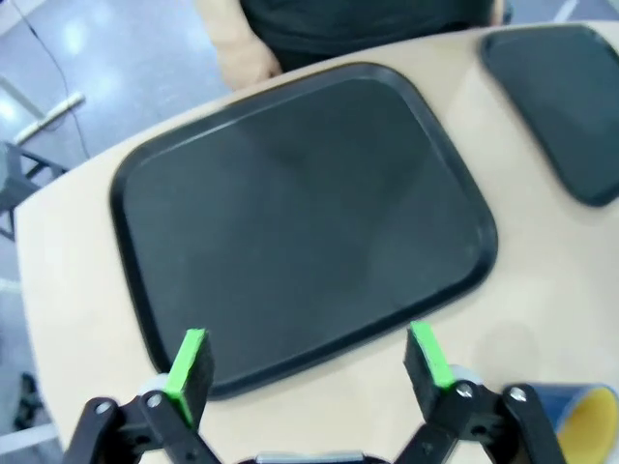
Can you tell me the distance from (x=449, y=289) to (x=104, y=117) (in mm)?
1634

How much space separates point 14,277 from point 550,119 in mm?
1900

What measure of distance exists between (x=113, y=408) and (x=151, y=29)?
1978 millimetres

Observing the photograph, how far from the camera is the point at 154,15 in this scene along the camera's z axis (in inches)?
59.78

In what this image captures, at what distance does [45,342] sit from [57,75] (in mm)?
1906

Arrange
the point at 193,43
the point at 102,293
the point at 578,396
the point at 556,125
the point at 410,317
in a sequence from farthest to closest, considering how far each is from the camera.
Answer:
the point at 193,43, the point at 556,125, the point at 102,293, the point at 410,317, the point at 578,396

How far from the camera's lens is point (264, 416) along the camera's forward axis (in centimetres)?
28.2

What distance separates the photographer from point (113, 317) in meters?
0.306

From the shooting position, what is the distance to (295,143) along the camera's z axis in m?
0.340

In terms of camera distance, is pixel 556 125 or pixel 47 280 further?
pixel 556 125

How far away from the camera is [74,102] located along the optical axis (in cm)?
137.4

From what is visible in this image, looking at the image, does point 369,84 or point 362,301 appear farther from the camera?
point 369,84

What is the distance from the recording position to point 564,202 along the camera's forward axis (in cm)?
32.2

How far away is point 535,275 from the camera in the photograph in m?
0.305

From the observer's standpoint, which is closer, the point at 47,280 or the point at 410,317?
the point at 410,317

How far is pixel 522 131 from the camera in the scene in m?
0.344

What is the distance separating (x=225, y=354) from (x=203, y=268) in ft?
0.266

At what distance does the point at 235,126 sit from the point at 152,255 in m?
0.157

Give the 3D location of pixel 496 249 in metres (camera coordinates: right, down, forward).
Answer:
(0.176, 0.011, 0.296)

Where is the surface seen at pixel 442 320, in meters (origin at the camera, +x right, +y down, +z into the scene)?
(0.123, 0.075, 0.298)

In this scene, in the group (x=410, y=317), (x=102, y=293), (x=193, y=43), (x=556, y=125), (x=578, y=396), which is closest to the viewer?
(x=578, y=396)

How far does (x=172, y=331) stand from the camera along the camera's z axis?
29.8 centimetres

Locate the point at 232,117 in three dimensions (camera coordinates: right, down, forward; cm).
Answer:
(-8.0, -12.8, 34.9)
